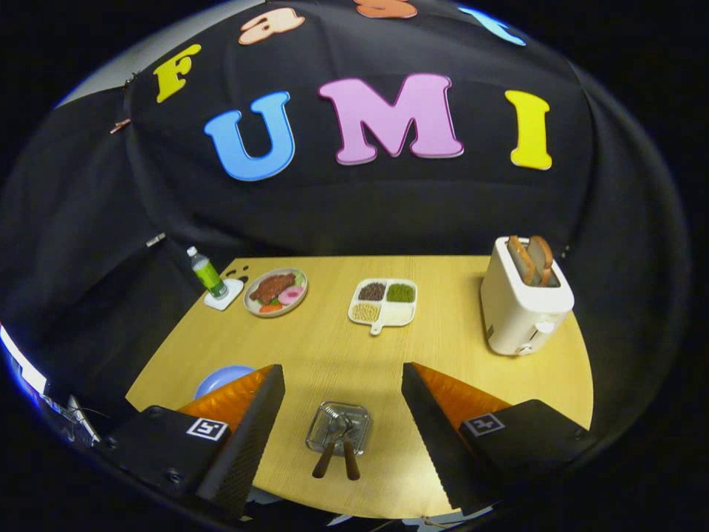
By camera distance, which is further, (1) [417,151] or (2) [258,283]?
(2) [258,283]

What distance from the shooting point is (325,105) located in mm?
503

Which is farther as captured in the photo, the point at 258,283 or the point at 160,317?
the point at 160,317

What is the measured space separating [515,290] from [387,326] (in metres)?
0.285

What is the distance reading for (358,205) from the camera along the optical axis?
0.704m

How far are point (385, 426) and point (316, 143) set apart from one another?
0.761 meters

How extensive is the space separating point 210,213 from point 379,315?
82.1 centimetres

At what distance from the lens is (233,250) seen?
97.9cm

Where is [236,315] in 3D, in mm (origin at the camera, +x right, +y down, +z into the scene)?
(-350, 166, 647)

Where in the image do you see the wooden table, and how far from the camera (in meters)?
(456, 346), 0.414 meters

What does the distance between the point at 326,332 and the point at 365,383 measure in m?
0.179

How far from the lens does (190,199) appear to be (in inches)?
32.22

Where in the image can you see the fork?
[323, 459]

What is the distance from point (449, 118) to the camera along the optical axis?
18.45 inches

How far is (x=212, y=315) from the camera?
2.173 ft

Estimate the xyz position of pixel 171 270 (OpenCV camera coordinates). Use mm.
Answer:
(-913, 12, 964)

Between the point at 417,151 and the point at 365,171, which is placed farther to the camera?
the point at 365,171

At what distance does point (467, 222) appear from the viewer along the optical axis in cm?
65.9

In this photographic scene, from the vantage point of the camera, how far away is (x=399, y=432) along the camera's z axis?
0.292 meters

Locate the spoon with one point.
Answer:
(351, 462)
